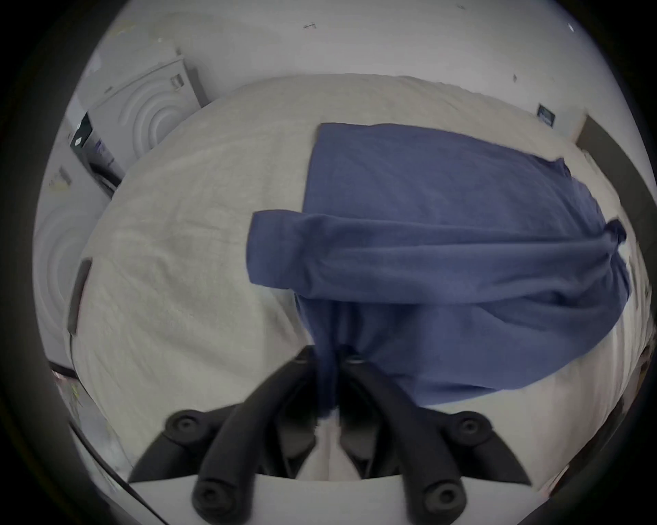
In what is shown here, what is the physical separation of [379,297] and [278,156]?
181 mm

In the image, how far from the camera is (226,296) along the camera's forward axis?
4.81 inches

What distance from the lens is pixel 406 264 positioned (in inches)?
4.92

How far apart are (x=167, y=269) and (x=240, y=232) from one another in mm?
84

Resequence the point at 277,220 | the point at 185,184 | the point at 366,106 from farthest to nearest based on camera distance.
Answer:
the point at 366,106
the point at 185,184
the point at 277,220

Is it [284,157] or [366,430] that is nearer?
[366,430]

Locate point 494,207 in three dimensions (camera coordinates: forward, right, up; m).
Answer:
(0.140, 0.163, 0.055)

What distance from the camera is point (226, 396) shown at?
9.2cm

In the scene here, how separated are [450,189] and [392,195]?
63 mm

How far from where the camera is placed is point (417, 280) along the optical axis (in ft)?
0.394

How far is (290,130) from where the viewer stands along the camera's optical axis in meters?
0.223

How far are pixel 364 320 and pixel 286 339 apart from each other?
51 mm

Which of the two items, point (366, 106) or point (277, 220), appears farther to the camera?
point (366, 106)

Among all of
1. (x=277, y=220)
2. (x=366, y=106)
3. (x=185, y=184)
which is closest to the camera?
(x=277, y=220)

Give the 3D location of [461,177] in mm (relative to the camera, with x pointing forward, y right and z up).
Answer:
(159, 137, 89)

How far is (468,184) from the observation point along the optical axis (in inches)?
6.06

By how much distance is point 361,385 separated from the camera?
0.068 m

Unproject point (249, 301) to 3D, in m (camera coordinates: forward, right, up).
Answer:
(0.120, -0.053, -0.026)

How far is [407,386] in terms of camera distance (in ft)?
0.341

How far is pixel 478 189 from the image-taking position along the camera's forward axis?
0.494ft

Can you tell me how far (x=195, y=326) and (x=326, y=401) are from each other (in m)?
0.102
